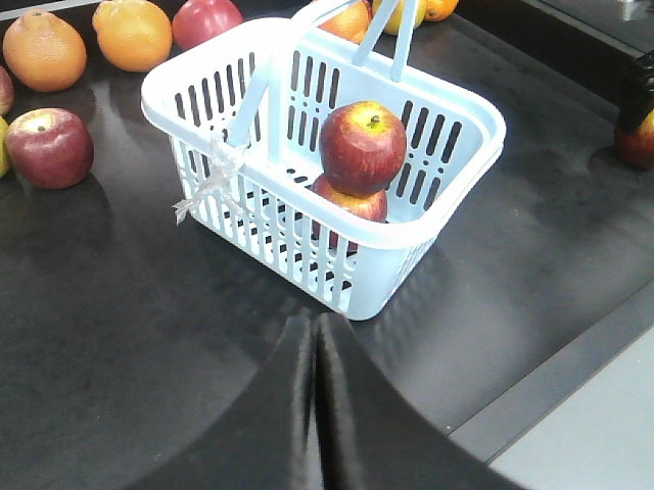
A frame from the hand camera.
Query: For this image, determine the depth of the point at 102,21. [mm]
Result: 626 mm.
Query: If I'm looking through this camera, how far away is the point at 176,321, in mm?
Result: 432 mm.
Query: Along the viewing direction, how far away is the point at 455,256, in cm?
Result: 49.6 cm.
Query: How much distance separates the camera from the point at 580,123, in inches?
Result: 26.1 in.
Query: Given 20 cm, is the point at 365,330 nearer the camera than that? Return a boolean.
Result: False
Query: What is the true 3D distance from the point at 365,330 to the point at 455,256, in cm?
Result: 12.9 cm.
